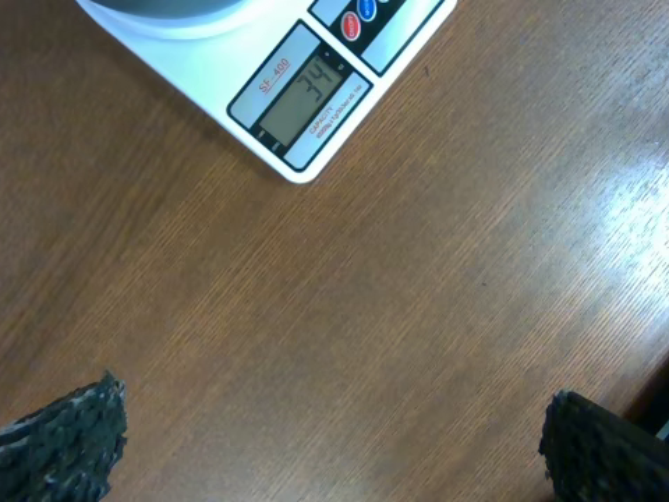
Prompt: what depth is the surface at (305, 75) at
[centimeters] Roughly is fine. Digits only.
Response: 26

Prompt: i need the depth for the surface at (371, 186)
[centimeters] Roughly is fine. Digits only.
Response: 28

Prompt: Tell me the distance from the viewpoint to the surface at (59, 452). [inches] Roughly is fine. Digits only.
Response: 3

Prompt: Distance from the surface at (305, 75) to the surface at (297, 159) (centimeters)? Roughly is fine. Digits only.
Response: 5

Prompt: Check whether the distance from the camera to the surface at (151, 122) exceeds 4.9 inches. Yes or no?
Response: yes

